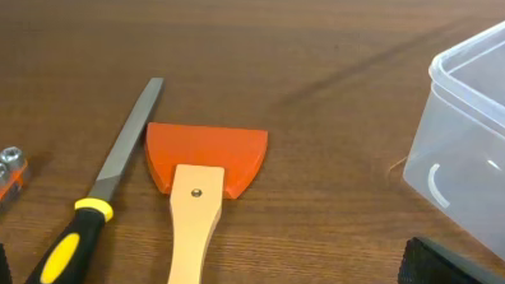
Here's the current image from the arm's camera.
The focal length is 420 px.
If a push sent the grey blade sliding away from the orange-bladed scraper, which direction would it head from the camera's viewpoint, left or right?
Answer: left
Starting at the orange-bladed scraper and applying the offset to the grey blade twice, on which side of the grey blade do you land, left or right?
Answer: left
